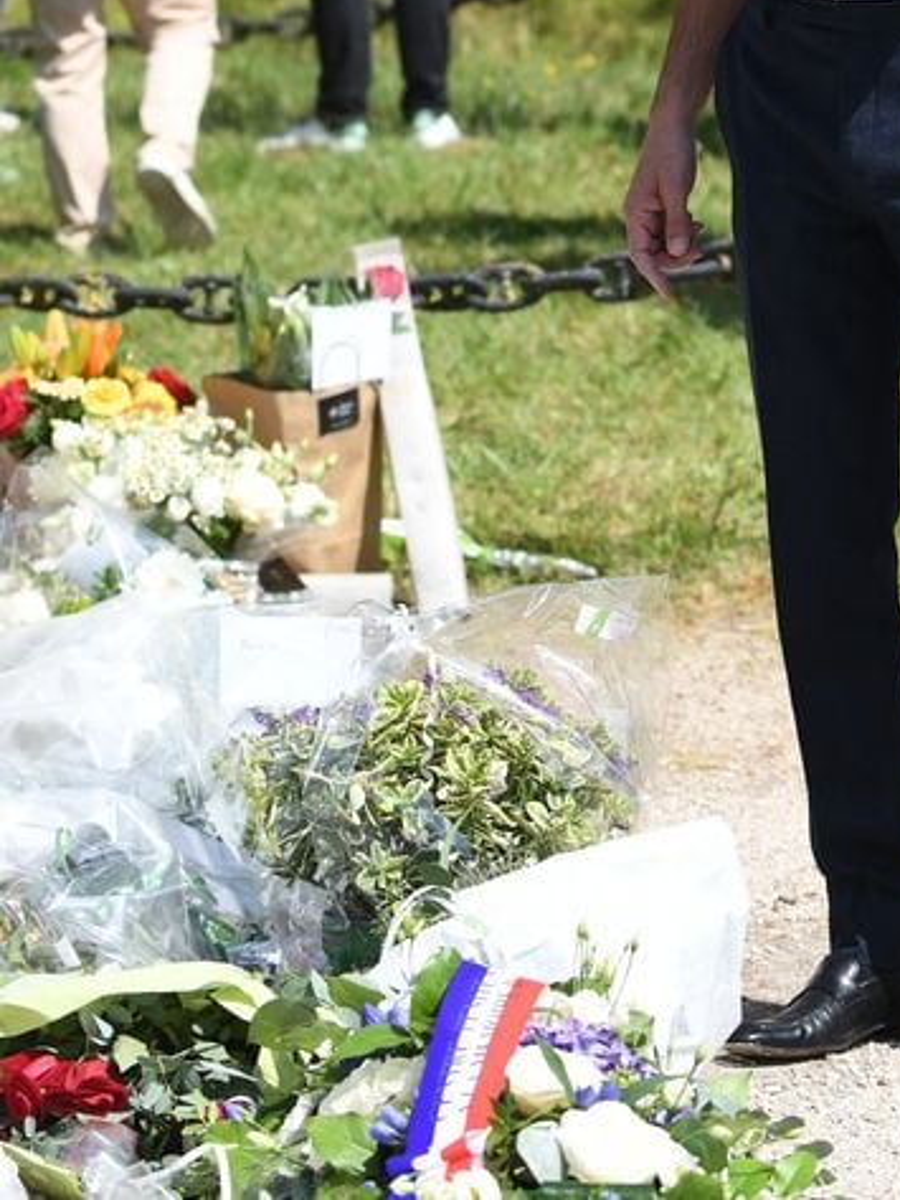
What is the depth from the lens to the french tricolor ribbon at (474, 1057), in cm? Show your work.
Opposite edges: (476, 962), (394, 1179)
Actual size parallel to the image plane ≈ 22.9 cm
Apparent size = √((476 − 394)² + (1179 − 962)²) = 232 px
Focal length ≈ 6070 px
Distance from the camera = focal length × actual size ÷ apparent size = 6070 × 22.9 ÷ 232 = 599.2 cm
